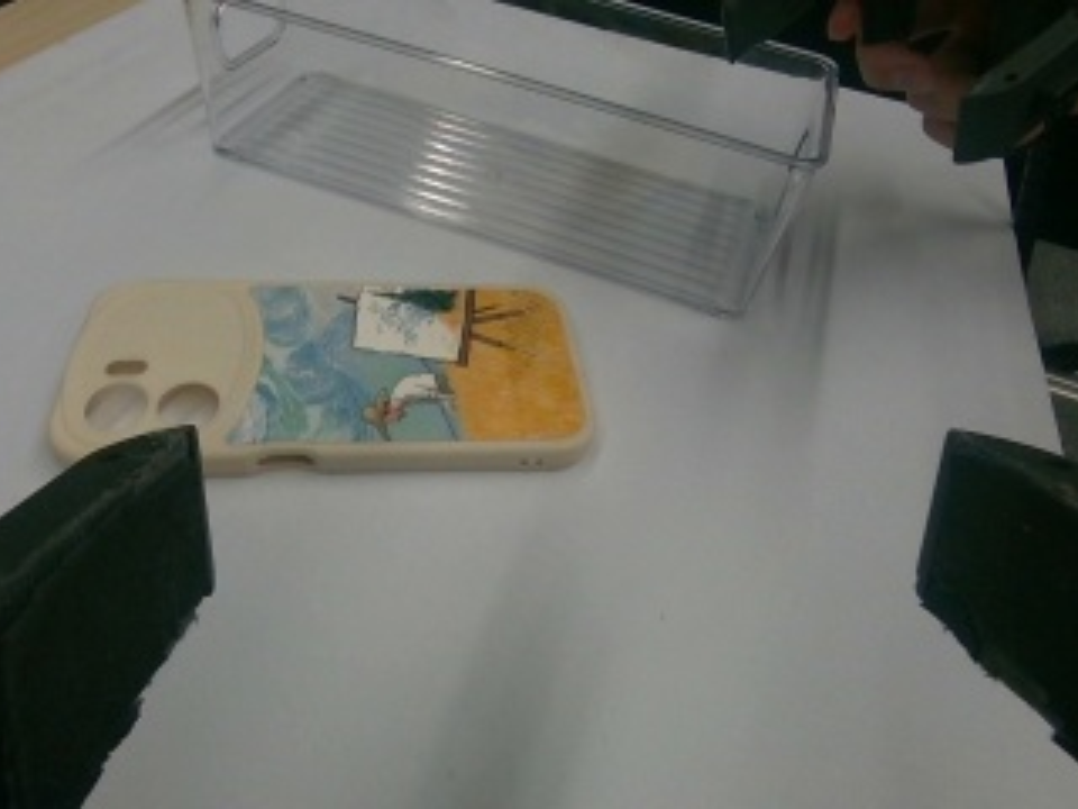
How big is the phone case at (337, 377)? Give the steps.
Physical size ≈ 17.0 cm
Edge pixels: (65, 377), (581, 377)
Apparent size = 581 − 65 = 516 px
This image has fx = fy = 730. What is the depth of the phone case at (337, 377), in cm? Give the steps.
Distance = focal length × physical size / apparent size = 730 × 17.0 / 516 = 24.1 cm
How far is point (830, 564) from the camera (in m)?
0.23
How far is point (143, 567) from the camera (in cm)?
7.4
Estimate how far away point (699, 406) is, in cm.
27.2
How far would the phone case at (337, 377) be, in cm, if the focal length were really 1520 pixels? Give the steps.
Distance = focal length × physical size / apparent size = 1520 × 17.0 / 516 = 50.1 cm
